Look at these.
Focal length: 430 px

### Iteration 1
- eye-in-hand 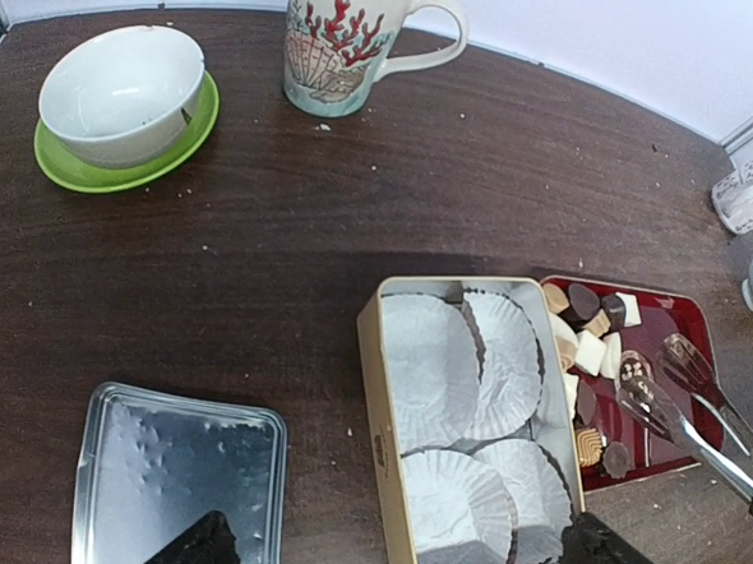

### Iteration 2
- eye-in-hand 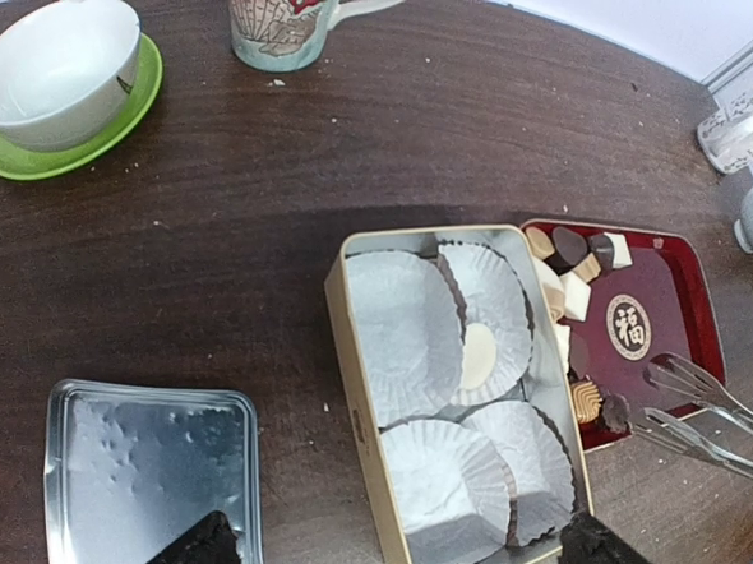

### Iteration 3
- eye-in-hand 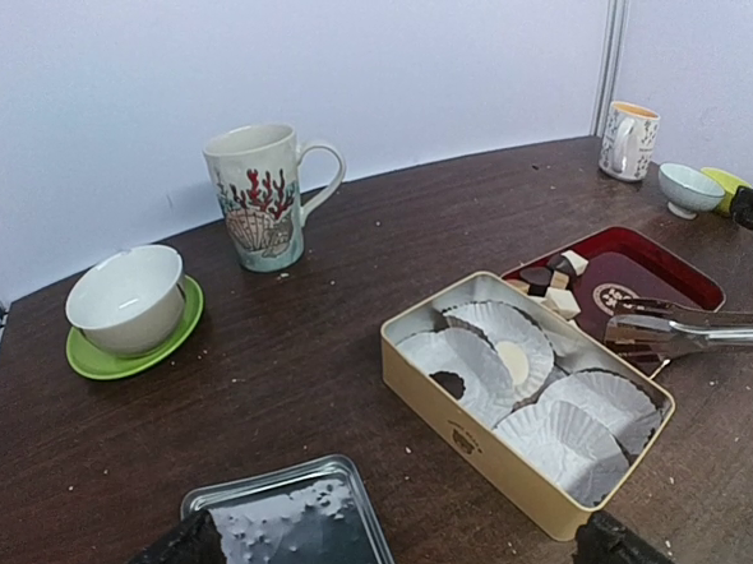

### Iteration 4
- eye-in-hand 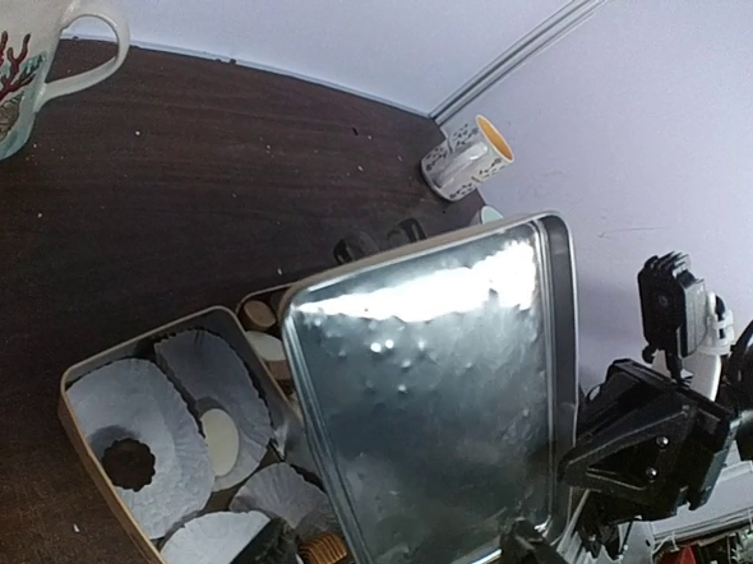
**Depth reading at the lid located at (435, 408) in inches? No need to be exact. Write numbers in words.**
Six inches.

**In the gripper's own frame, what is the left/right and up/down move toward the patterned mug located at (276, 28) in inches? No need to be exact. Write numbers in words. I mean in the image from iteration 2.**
Three inches to the left, seven inches up.

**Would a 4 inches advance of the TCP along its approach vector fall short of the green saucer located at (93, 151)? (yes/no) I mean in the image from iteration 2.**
Yes.

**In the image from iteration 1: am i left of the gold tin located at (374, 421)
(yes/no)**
No.

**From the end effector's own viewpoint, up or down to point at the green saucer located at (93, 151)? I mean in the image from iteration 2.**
Up.

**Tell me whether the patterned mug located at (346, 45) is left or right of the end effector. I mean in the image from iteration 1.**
Left.

